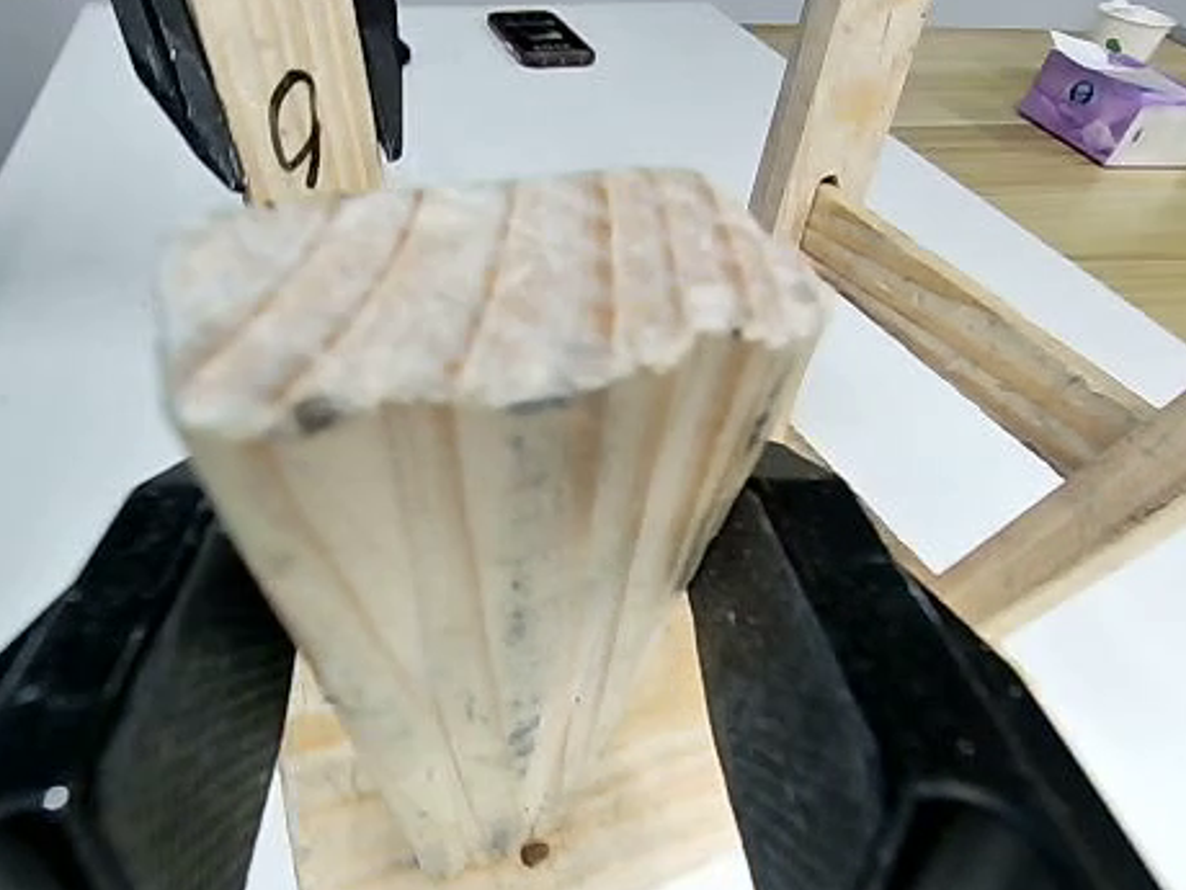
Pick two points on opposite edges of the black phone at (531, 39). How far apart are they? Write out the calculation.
Real span ≈ 8.3 cm
Endpoints: (498, 39), (583, 39)
Span in pixels = 583 − 498 = 85 px
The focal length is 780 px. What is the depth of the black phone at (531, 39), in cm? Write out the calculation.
Depth = focal length × real span / span in pixels = 780 × 8.3 / 85 = 76.2 cm
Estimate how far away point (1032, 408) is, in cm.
17.2
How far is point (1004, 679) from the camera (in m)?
0.059
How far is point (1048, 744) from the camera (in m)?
0.058
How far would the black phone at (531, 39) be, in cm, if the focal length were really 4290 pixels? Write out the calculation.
Depth = focal length × real span / span in pixels = 4290 × 8.3 / 85 = 418.9 cm
